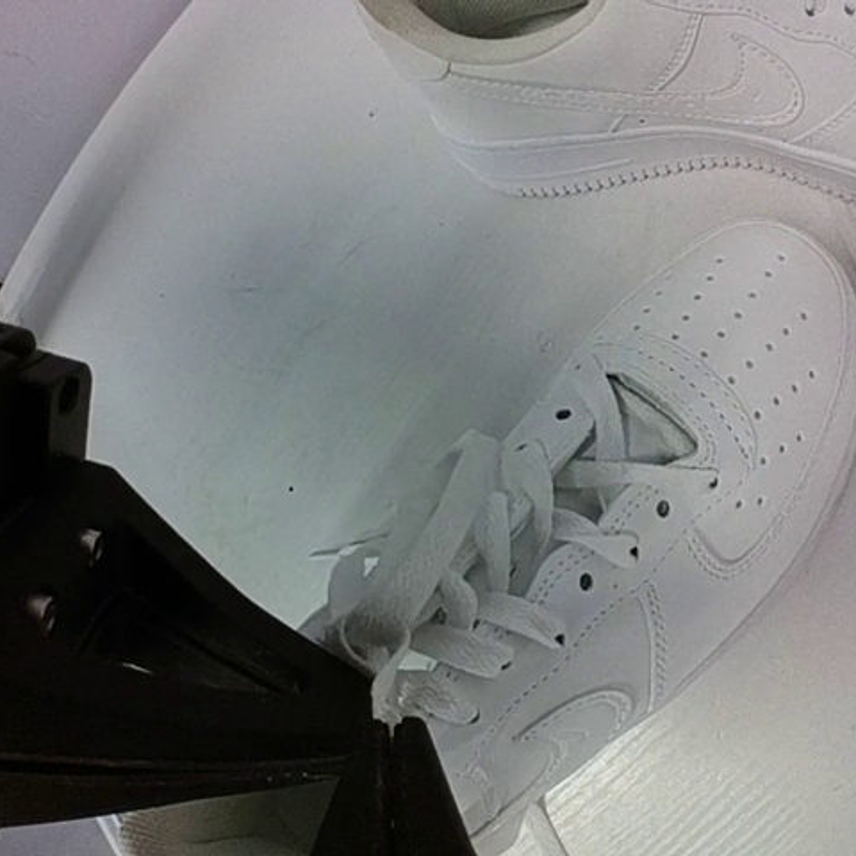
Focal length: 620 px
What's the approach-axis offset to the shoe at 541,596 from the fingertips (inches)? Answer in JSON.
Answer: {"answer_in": 1.5}
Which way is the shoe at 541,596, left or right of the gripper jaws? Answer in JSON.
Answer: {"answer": "right"}
